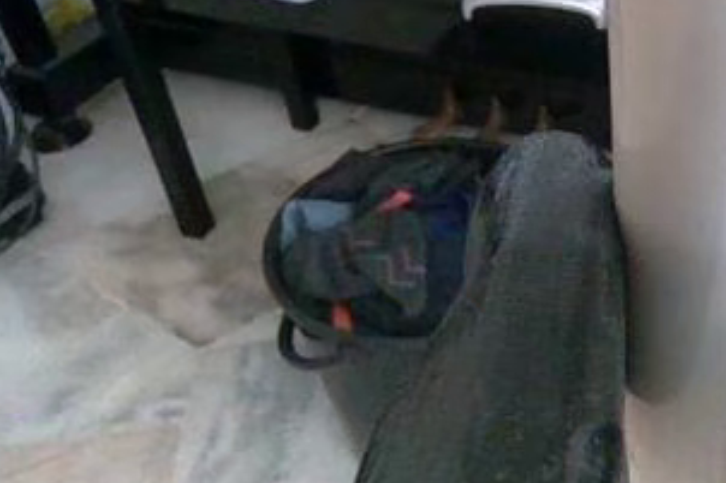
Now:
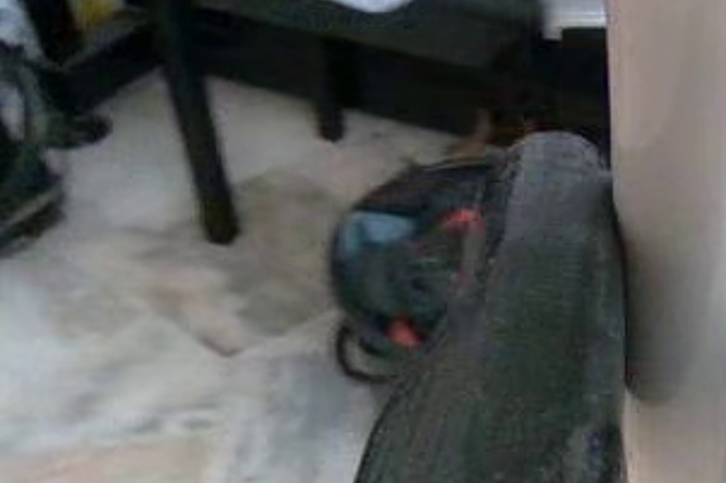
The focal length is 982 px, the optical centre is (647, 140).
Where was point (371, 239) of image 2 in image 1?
[310, 225]
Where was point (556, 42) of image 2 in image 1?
[472, 21]
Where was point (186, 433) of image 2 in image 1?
[159, 422]
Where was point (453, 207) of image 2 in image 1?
[391, 191]
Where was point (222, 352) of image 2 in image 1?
[194, 342]
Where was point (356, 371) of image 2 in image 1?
[297, 355]
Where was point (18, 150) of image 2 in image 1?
out of view
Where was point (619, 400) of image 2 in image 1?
on the gripper
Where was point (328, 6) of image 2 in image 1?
out of view
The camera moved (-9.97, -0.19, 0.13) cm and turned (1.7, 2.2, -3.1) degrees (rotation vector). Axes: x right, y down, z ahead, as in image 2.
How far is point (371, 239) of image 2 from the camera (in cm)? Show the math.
Match in image 1: (310, 225)
Lens distortion: small
Corrected for the turn = (310, 225) rotated by (-1.7, -2.2, 3.1) degrees = (261, 236)
Shift in x = 261 − 371 = -110 px
Pixels from centre = 261 − 647 = -386 px
Depth = (focal length × move right − pixels from centre × move ahead) / shift = (982 × (-9.97) − (-386) × 0.13) / (-110) = (-9790.54 − (-50.18)) / (-110) = -9740.36 / (-110) = 88.5 cm
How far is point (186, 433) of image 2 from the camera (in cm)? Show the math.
Match in image 1: (159, 422)
Lens distortion: small
Corrected for the turn = (159, 422) rotated by (-1.7, -2.2, 3.1) degrees = (91, 431)
Shift in x = 91 − 186 = -95 px
Pixels from centre = 91 − 647 = -556 px
Depth = (focal length × move right − pixels from centre × move ahead) / shift = (982 × (-9.97) − (-556) × 0.13) / (-95) = (-9790.54 − (-72.28)) / (-95) = -9718.26 / (-95) = 102.3 cm
